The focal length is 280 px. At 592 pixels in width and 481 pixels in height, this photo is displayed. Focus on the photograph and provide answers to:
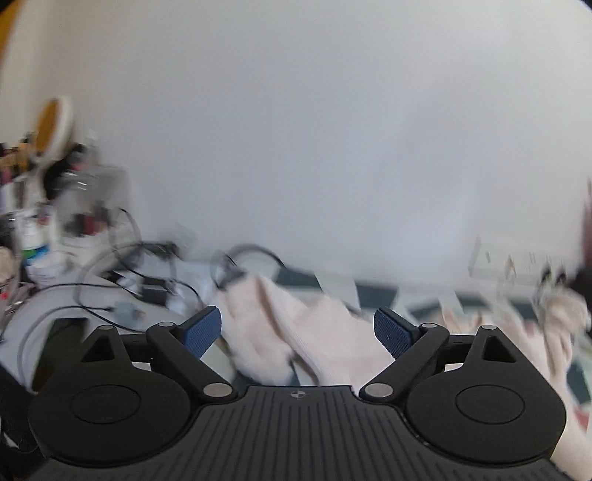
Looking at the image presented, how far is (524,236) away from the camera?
1.805 ft

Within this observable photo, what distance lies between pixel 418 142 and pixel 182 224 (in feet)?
1.902

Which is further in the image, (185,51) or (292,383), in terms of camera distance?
(185,51)

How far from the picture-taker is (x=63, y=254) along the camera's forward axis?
47.6 cm

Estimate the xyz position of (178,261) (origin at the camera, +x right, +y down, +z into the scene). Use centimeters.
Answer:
(-27.8, 4.0, 61.1)

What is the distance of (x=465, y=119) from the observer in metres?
0.485

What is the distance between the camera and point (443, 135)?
1.664ft

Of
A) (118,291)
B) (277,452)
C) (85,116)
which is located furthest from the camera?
(85,116)

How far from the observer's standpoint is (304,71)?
19.48 inches

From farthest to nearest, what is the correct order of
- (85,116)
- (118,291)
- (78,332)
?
(85,116), (118,291), (78,332)

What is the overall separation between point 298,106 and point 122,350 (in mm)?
559

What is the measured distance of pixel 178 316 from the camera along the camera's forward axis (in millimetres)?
445

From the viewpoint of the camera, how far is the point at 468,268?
0.599 m

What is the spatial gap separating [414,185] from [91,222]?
735 millimetres

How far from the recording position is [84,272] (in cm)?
48.3

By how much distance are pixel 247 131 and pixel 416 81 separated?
382mm

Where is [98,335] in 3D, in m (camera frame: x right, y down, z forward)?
(-0.072, 0.033, 0.078)

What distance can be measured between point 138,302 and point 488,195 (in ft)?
2.583

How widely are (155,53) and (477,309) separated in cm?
100.3

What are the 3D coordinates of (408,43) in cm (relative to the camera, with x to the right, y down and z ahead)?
(24.1, -43.3, 44.1)

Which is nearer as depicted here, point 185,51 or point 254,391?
point 254,391

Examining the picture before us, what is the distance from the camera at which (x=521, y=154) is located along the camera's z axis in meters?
0.485

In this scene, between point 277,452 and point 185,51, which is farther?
point 185,51
